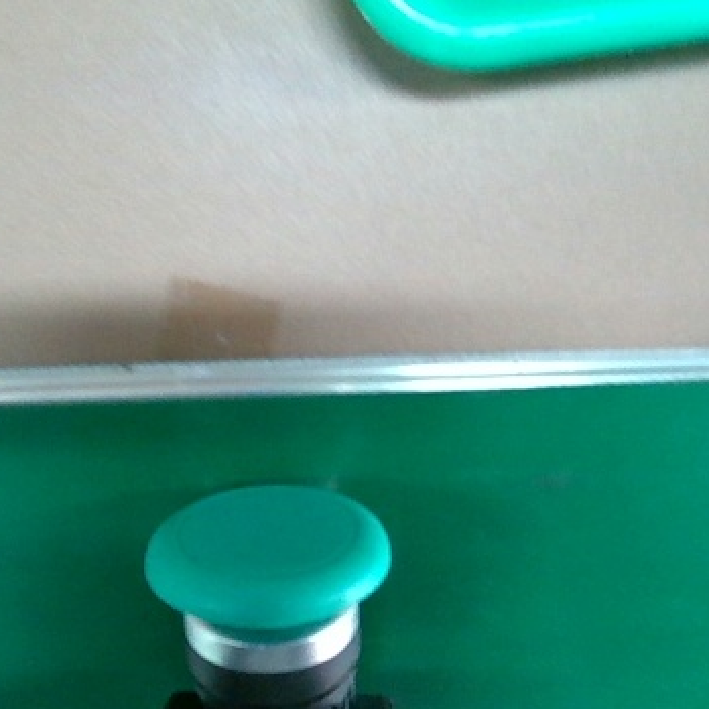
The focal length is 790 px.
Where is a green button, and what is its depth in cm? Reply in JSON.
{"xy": [261, 557], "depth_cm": 12.5}
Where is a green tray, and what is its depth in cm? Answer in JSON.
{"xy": [456, 17], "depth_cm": 16.7}
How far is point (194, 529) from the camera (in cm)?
13.3
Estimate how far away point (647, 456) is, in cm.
15.2
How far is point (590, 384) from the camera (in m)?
0.147
